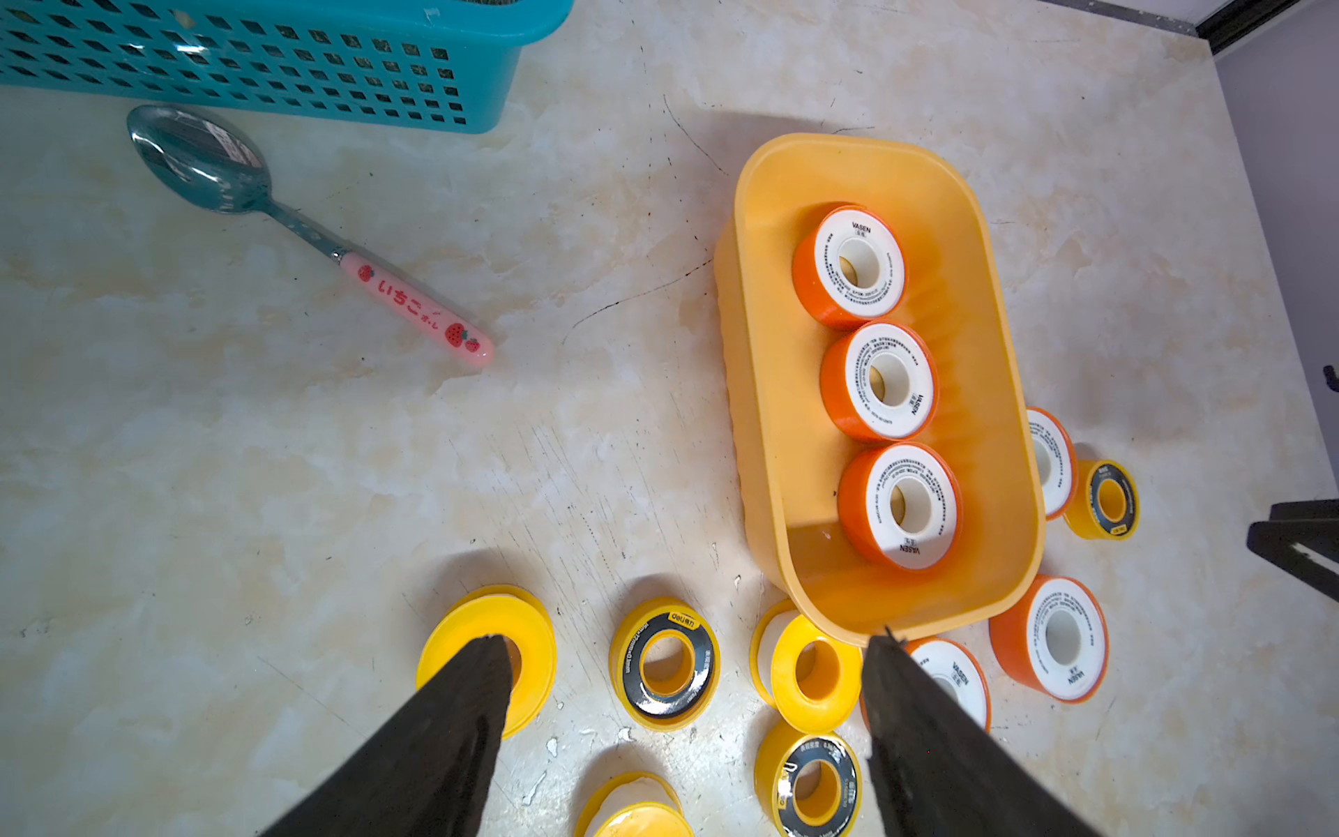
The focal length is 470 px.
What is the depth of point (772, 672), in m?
0.238
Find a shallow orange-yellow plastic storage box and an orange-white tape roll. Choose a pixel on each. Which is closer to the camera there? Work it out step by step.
Shallow orange-yellow plastic storage box: pixel (806, 172), depth ≈ 27.0 cm
Orange-white tape roll: pixel (876, 379), depth ≈ 30.5 cm
Compare the depths: 27.0 < 30.5
Closer to the camera: shallow orange-yellow plastic storage box
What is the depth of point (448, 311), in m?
0.234
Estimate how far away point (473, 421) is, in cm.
23.9
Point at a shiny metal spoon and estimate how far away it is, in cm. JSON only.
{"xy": [206, 164], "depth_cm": 21.0}
